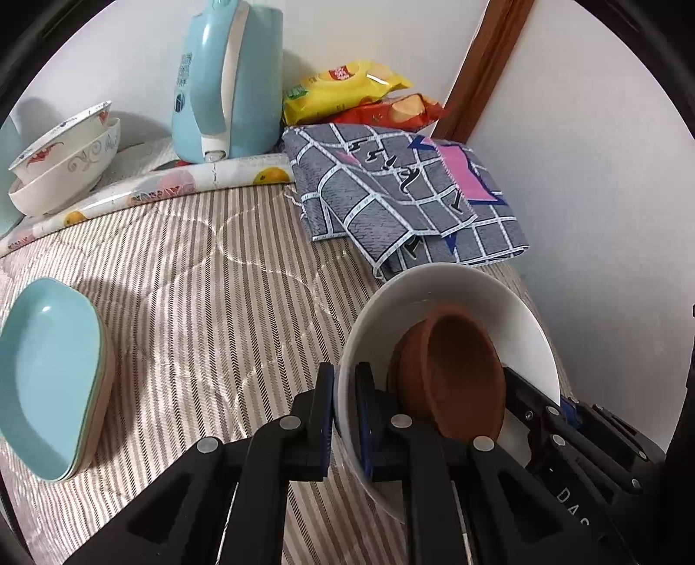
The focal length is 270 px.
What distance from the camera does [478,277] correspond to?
0.405ft

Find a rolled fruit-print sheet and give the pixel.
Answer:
[173,182]

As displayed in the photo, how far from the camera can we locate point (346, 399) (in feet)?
0.28

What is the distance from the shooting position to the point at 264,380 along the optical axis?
0.17 m

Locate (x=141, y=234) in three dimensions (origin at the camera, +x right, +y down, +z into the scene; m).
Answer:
(-0.196, -0.065, 0.199)

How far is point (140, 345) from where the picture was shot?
0.15 m

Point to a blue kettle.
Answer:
(226, 82)

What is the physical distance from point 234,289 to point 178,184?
5.49 inches

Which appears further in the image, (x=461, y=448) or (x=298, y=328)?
(x=298, y=328)

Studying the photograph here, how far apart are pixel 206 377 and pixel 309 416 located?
0.365 ft

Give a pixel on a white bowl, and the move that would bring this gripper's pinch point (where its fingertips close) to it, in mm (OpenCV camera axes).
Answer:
(461, 296), offset (63, -37, 2)

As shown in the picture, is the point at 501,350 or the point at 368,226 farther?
the point at 368,226

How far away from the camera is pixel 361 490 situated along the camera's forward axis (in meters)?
0.14

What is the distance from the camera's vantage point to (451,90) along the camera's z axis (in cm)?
38.2

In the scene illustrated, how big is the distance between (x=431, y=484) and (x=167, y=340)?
18.6 cm

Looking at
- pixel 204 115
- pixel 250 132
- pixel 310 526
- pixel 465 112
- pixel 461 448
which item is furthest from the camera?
pixel 465 112

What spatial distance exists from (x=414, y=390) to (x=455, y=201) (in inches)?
9.93

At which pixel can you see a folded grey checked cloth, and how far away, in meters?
[404,196], 0.244 meters

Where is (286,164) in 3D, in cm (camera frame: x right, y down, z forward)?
(-6.0, -14.4, 25.0)

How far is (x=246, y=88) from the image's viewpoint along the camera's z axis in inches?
7.76

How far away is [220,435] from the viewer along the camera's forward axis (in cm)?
14.1

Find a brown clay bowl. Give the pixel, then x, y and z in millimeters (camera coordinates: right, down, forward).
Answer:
(456,374), at (58, 37, 125)
